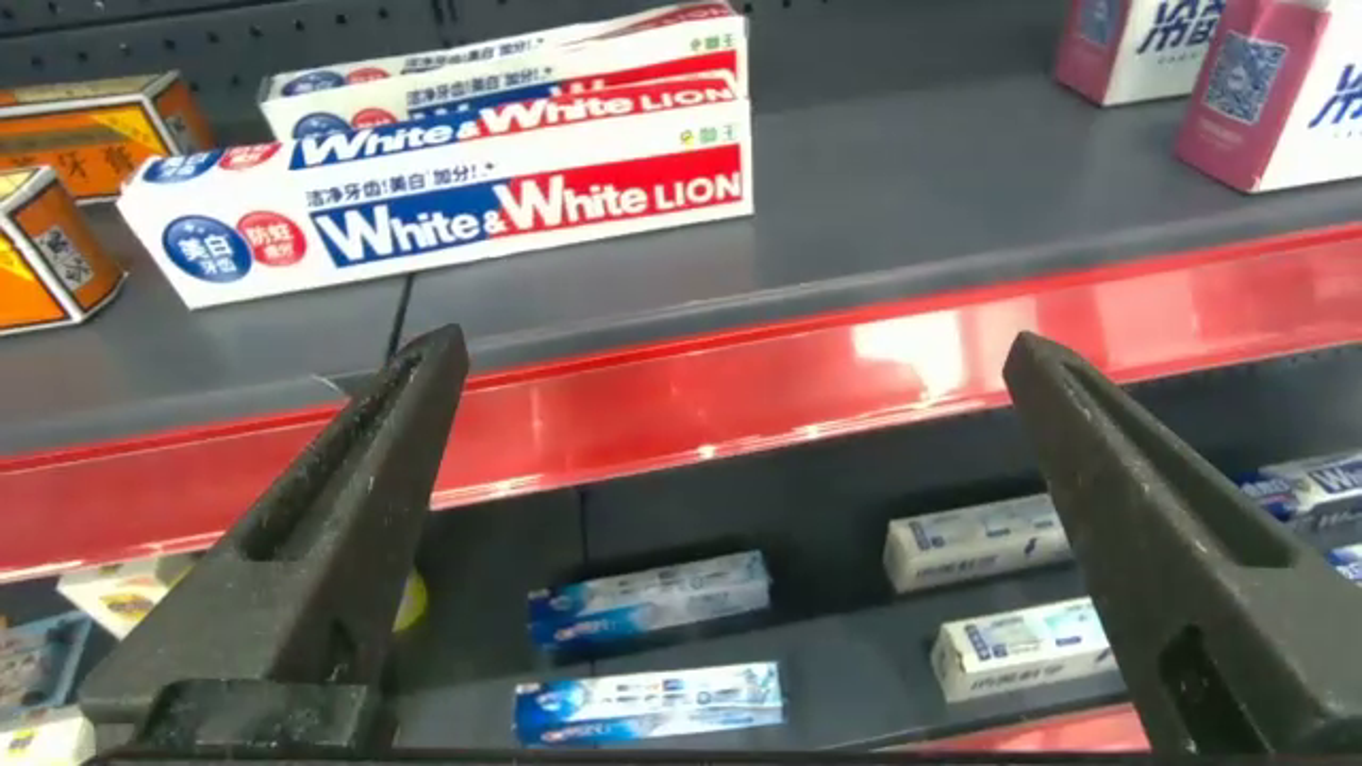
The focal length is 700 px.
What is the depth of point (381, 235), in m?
0.25
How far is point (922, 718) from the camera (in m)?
0.53
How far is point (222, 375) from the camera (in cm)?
21.7
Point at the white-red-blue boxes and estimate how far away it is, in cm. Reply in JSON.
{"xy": [439, 213], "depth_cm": 24.4}
